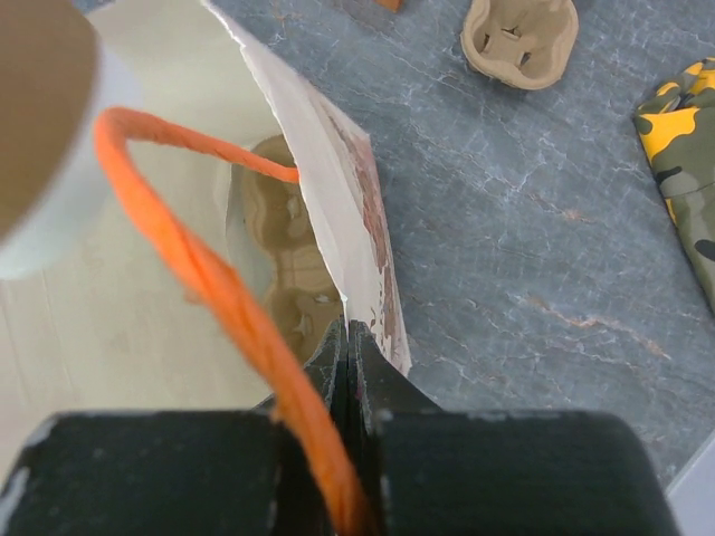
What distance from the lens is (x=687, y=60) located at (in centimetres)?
47.7

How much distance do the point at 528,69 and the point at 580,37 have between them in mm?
89

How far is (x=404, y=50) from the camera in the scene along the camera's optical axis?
17.59 inches

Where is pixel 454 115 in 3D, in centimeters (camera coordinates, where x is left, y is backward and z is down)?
(-10.2, -44.8, -15.8)

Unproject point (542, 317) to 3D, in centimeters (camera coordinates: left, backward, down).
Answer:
(-19.2, -44.5, 5.0)

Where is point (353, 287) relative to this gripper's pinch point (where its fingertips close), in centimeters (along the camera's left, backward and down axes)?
(-0.1, 0.6, -1.5)

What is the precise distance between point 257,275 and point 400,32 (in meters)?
0.294

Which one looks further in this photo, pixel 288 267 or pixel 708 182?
pixel 708 182

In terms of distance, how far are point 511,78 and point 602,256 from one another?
206 mm

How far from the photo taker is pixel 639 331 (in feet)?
1.490

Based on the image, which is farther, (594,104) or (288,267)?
(594,104)

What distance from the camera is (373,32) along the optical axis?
1.459 feet

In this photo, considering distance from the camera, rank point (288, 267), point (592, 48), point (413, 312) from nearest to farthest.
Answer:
1. point (288, 267)
2. point (413, 312)
3. point (592, 48)

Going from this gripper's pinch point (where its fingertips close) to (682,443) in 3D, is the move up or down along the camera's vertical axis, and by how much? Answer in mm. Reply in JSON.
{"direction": "down", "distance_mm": 162}

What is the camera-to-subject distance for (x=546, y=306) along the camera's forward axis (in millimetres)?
446

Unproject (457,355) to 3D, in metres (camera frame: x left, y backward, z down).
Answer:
(-0.102, -0.435, 0.086)

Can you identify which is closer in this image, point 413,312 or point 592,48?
point 413,312

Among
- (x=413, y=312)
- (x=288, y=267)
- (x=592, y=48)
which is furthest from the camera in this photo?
(x=592, y=48)

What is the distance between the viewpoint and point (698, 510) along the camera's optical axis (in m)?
0.445

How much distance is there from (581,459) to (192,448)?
2.8 centimetres

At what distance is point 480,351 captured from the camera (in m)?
0.437

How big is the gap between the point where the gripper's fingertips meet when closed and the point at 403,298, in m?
0.289

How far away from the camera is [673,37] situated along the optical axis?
1.563 ft

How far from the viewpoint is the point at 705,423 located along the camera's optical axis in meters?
0.456

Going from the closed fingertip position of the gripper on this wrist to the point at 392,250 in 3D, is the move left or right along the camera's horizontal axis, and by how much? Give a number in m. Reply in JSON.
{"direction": "right", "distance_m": 0.039}

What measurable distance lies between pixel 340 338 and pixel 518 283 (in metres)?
0.364

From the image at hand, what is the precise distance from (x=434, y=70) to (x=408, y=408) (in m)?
0.443
